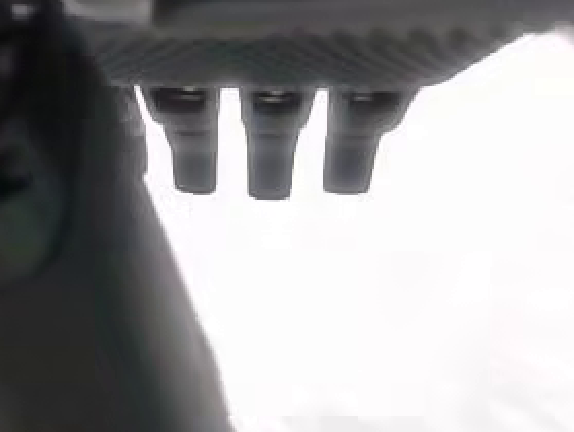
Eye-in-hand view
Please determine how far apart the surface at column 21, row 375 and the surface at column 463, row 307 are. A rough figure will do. 50 centimeters
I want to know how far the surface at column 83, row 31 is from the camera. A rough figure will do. 6 centimeters
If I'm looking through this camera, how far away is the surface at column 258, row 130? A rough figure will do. 16 centimeters
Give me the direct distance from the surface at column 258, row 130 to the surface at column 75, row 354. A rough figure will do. 10 centimeters
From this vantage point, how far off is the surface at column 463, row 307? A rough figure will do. 52 centimeters
